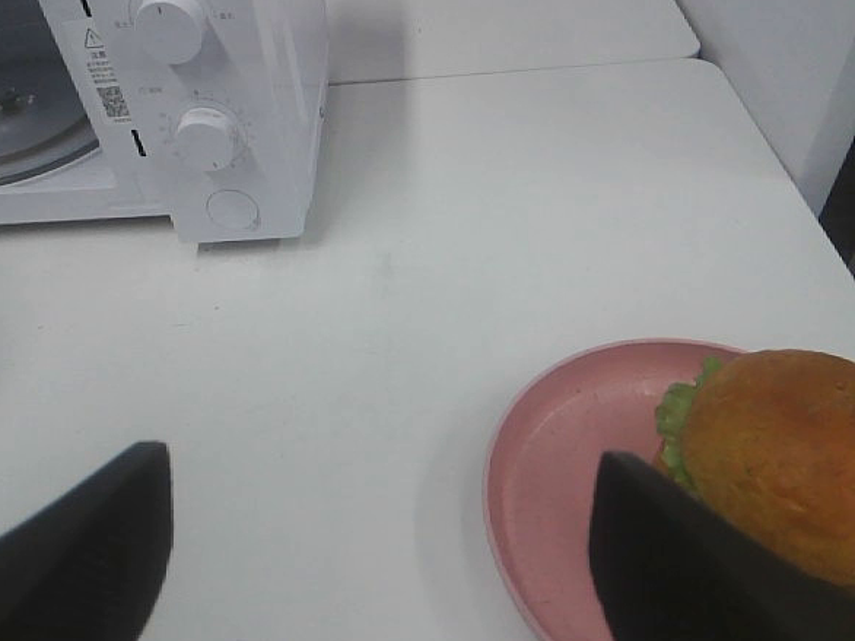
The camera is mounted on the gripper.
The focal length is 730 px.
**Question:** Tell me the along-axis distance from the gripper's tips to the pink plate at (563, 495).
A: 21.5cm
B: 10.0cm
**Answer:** A: 21.5cm

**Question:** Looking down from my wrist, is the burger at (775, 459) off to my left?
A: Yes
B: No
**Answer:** B: No

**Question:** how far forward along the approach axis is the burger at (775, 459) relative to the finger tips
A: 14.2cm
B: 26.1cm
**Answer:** A: 14.2cm

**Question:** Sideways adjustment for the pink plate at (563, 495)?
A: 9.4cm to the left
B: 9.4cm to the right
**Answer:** B: 9.4cm to the right

